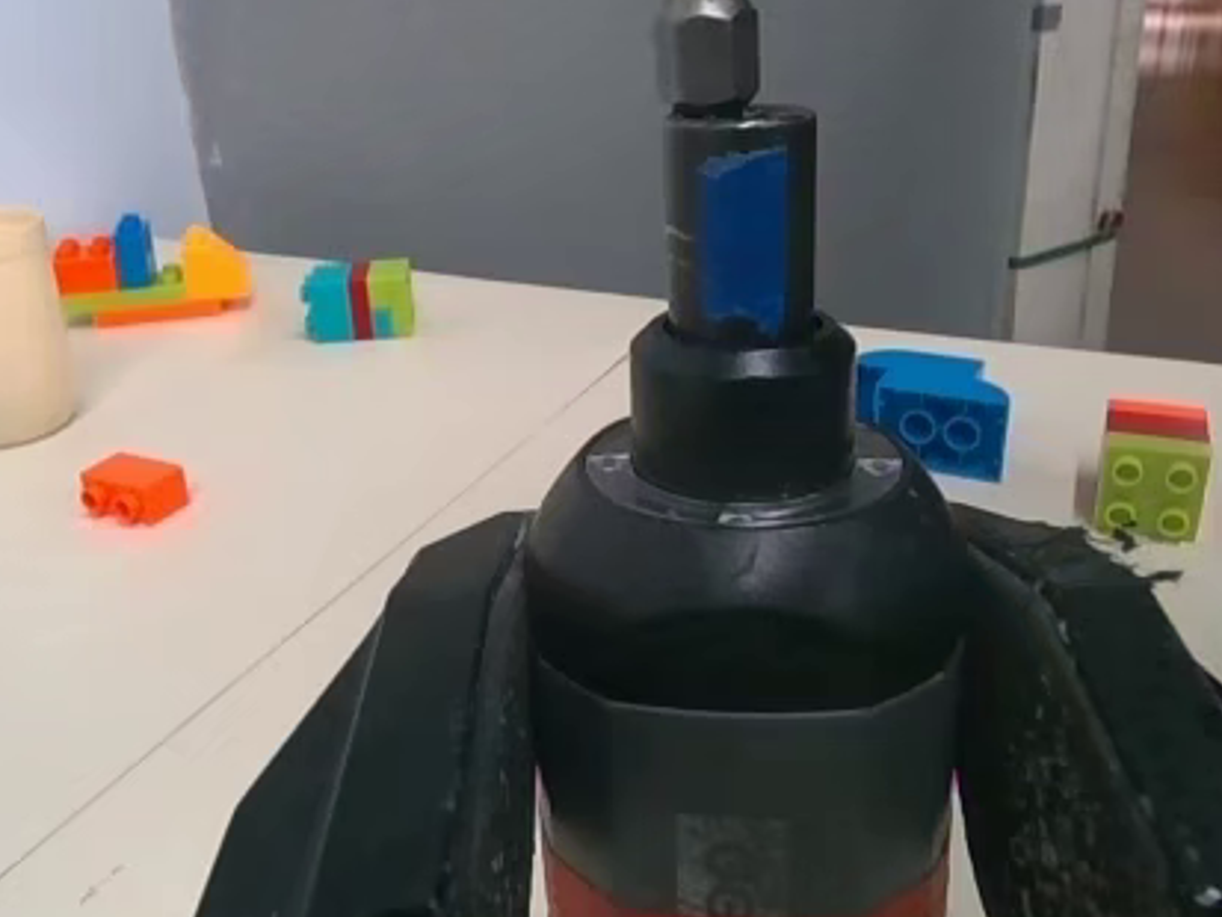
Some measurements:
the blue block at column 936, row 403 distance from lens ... 0.408 m
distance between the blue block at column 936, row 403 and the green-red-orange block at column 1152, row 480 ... 0.077 m
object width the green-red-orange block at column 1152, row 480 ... 0.031 m
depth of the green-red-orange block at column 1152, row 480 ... 0.363 m
